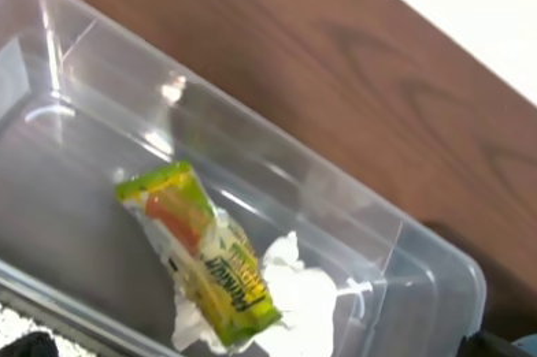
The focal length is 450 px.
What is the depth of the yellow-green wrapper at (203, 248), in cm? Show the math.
Real size: about 12.9 cm
Edges: (151, 170), (259, 332)
Apparent size = sqrt((259 - 151)^2 + (332 - 170)^2) = 195 px
Depth = focal length * real size / apparent size = 450 * 12.9 / 195 = 29.8 cm
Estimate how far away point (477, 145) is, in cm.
46.2
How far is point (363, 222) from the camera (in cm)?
30.0
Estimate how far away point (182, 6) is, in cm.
37.5
